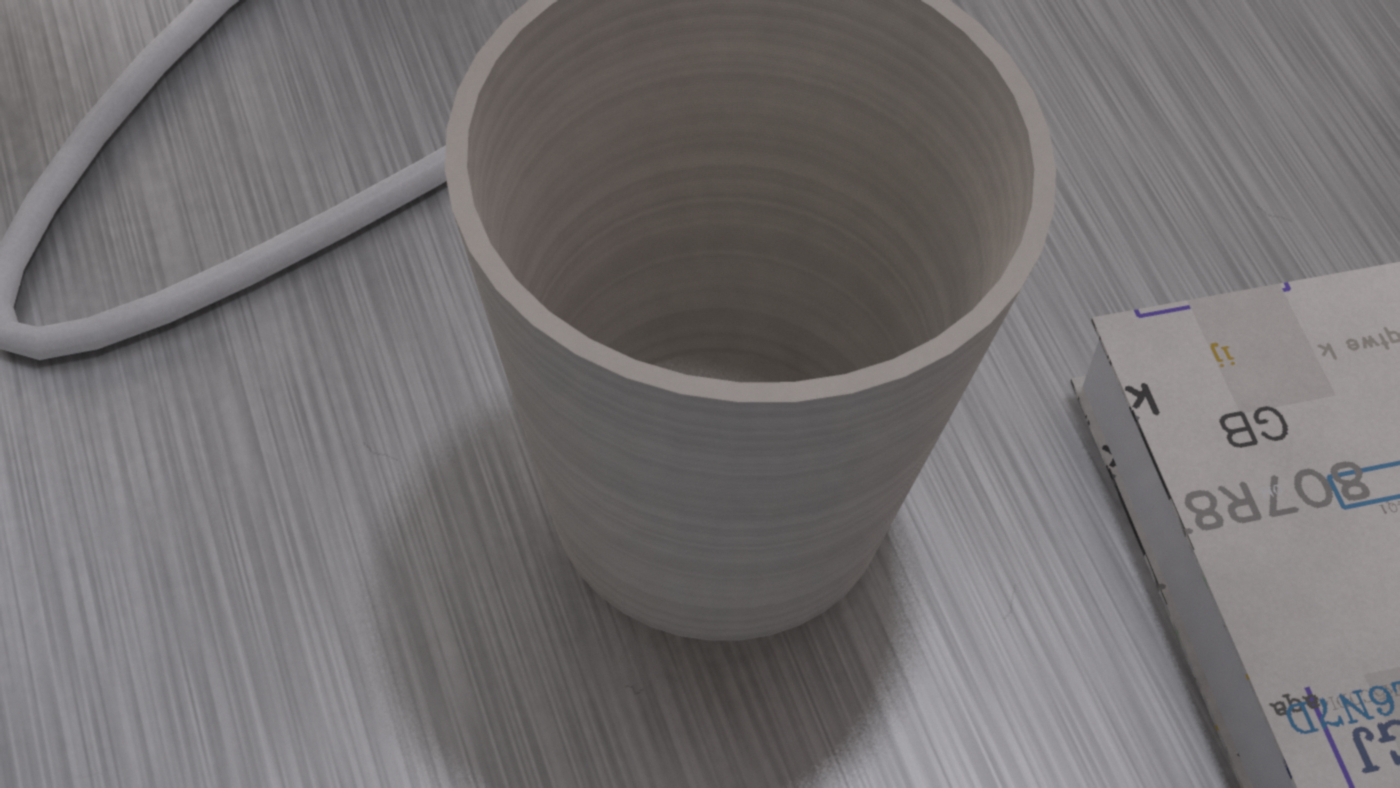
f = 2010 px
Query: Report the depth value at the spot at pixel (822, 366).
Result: 35.4 centimeters
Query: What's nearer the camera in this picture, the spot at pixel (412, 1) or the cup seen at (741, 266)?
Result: the cup seen at (741, 266)
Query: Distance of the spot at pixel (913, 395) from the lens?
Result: 26.4 centimeters
